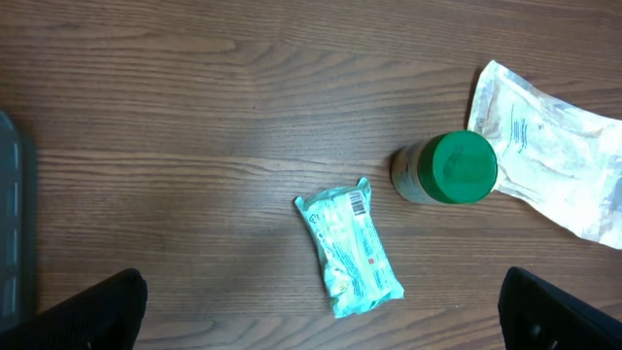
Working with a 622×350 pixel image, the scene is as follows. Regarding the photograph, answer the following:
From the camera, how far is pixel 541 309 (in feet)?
0.246

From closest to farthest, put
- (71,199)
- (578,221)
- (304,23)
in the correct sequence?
1. (71,199)
2. (304,23)
3. (578,221)

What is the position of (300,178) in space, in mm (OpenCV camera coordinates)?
(-12, 2, 333)

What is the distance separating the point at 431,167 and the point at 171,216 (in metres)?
0.247

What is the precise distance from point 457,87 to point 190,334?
398 mm

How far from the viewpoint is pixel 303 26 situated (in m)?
0.346

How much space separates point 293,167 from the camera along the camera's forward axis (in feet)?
1.091

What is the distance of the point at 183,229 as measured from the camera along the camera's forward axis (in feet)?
1.010

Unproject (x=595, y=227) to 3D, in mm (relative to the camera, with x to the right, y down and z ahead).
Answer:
(342, 62, 377)

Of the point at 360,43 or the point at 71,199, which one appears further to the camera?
the point at 360,43

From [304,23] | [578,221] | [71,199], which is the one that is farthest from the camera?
[578,221]

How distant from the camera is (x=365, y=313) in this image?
13.26 inches

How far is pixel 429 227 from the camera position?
1.172ft

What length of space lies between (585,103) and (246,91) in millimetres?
439

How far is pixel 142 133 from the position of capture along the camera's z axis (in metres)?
0.307

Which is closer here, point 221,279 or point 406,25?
point 221,279

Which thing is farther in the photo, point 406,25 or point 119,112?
point 406,25

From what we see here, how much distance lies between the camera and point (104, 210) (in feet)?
0.969

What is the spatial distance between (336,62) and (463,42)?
165 millimetres

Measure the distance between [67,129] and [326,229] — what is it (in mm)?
263

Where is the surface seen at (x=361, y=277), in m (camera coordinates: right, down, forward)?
(0.048, 0.100, 0.310)

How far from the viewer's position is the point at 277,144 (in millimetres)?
331

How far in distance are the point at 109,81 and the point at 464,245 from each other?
416 mm
